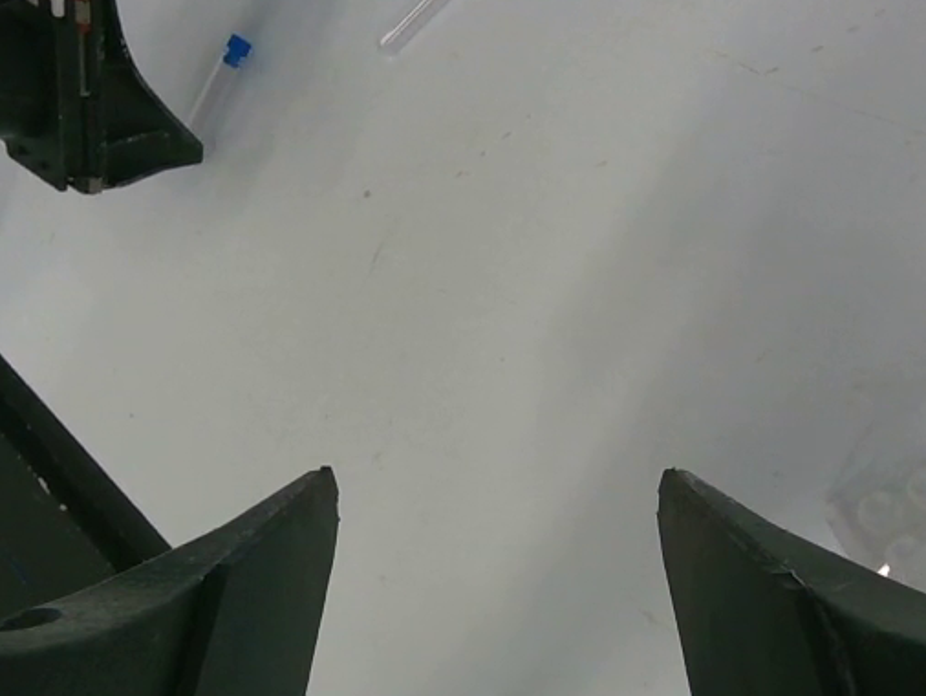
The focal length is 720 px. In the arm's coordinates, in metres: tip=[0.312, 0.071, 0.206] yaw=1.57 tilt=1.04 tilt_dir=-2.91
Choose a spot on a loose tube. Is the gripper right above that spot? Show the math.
Loose tube: pixel (432, 4)
Spot straight below the gripper: (657, 479)
Offset right in the picture ≈ -0.113 m
Offset up in the picture ≈ 0.257 m
Picture right, in the arm's axes = (cos(yaw), sin(yaw)) = (cos(1.57), sin(1.57)) = (0.001, 1.000)
Picture up, in the arm's axes = (-sin(yaw), cos(yaw)) = (-1.000, 0.001)
Move = offset right × picture right + offset up × picture up = -0.113 × (0.001, 1.000) + 0.257 × (-1.000, 0.001) = (-0.257, -0.113) m
Target = tip + move = (0.312, 0.071) + (-0.257, -0.113) = (0.055, -0.042) m
Distance to move = √((-0.257)² + (-0.113)²) = 0.281 m
Lined up (within 0.02 m)? 0.281 ≥ 0.02, so no
